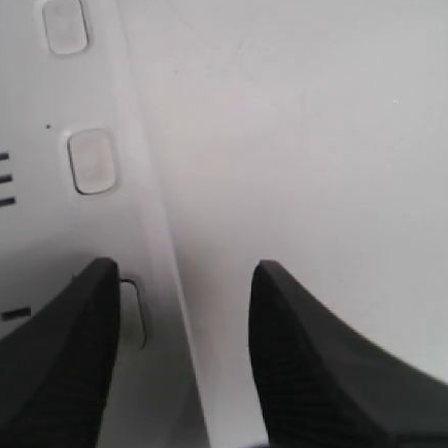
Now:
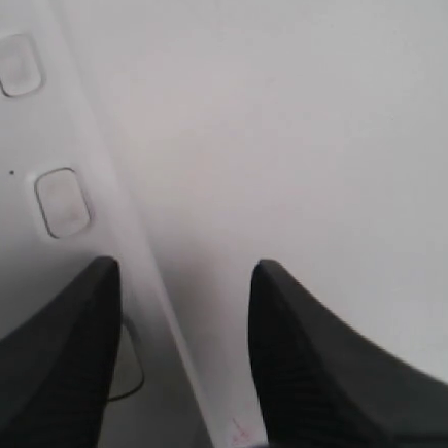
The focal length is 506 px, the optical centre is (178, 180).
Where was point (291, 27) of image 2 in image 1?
[361, 168]
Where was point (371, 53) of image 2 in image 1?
[437, 206]
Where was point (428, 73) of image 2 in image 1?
out of view
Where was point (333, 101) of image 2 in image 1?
[394, 251]
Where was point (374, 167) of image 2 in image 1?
[428, 326]
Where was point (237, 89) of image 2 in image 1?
[299, 224]
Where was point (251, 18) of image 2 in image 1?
[322, 153]
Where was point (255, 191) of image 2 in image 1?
hidden
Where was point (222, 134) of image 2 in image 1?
hidden
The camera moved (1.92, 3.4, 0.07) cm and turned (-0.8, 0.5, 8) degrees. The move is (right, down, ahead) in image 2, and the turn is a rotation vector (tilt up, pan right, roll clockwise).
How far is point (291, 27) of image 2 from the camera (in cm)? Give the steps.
Same point in image 1: (361, 168)
Lens distortion: small
Without the rotation = (361, 168) rotated by (0.8, -0.5, -8) degrees = (352, 136)
Parallax in y = 136 - 27 = 109 px
Pixels from centre = 136 - 180 = -44 px
Depth = (focal length * move down - pixels from centre * move ahead) / parallax = (506 * 3.4 - (-44) * 0.07) / 109 = (1720.4 - (-3.08)) / 109 = 1723.48 / 109 = 15.8 cm
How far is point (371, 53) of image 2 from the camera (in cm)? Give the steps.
Same point in image 1: (437, 206)
Lens distortion: small
Without the rotation = (437, 206) rotated by (0.8, -0.5, -8) degrees = (432, 163)
Parallax in y = 163 - 53 = 110 px
Pixels from centre = 163 - 180 = -17 px
Depth = (focal length * move down - pixels from centre * move ahead) / parallax = (506 * 3.4 - (-17) * 0.07) / 110 = (1720.4 - (-1.19)) / 110 = 1721.59 / 110 = 15.7 cm
